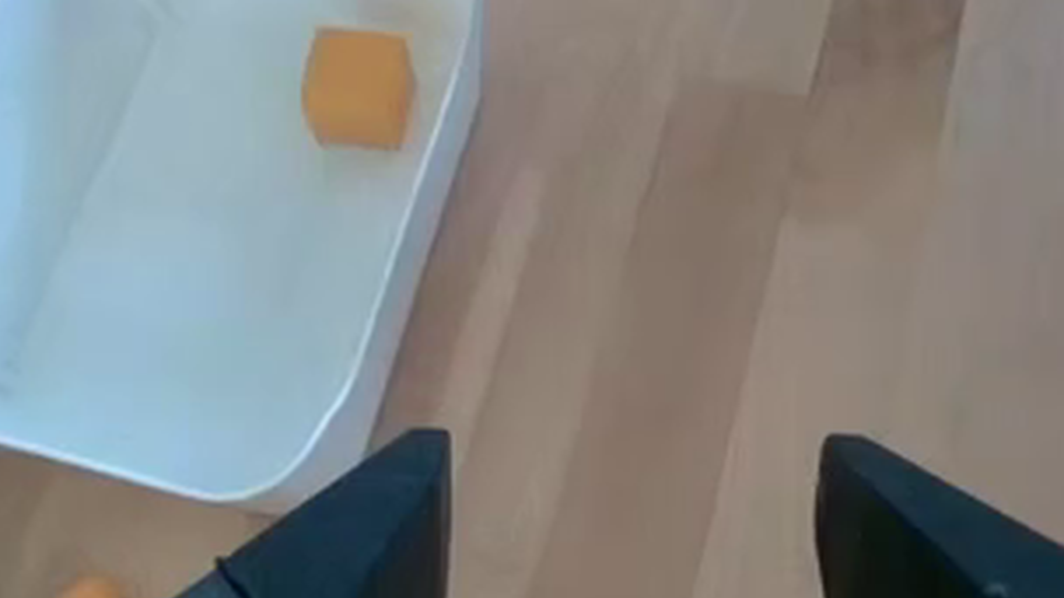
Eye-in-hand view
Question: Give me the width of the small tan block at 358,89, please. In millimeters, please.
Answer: Around 37 mm.

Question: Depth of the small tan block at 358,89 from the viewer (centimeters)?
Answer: Around 39.1 cm.

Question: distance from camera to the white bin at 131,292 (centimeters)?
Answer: Around 39.8 cm.

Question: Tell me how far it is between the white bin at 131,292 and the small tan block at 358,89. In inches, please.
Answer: Around 4.2 in.

